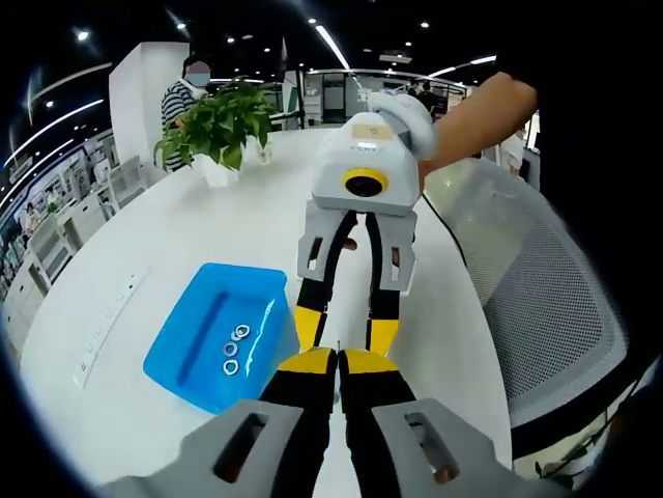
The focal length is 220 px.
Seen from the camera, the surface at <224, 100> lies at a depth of 0.47 m.
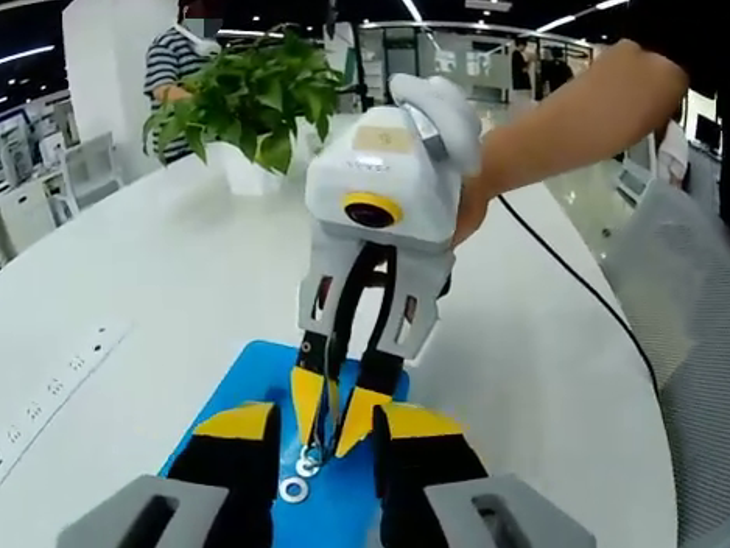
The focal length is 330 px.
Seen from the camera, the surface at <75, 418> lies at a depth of 0.20 m.
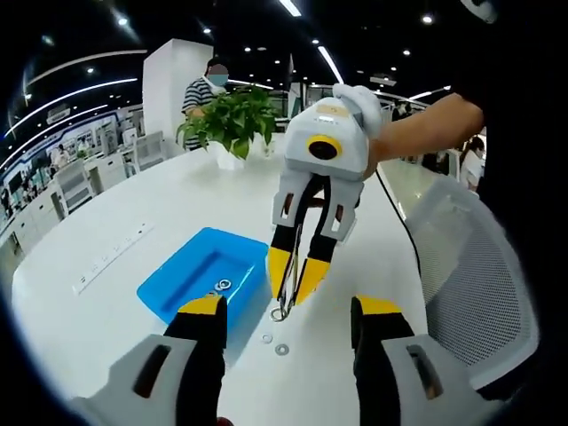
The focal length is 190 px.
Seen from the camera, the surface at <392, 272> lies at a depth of 0.28 m.
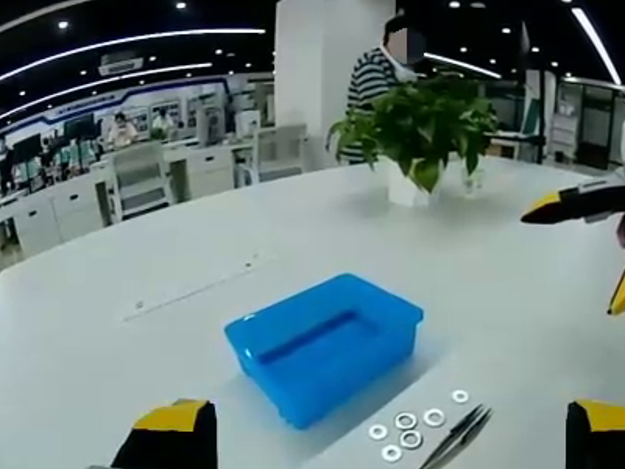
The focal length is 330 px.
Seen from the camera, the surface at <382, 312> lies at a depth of 0.35 m.
